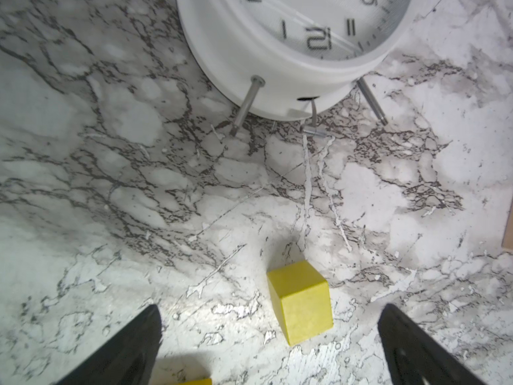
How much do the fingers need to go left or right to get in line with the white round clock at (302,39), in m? 0.016 m to the right.
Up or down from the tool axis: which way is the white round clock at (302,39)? Up.
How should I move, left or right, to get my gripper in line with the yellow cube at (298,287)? Right.
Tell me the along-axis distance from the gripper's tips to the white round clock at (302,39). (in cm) 5.2 cm.
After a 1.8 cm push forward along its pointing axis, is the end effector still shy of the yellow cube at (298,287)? Yes.
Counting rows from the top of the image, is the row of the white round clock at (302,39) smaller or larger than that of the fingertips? Smaller.
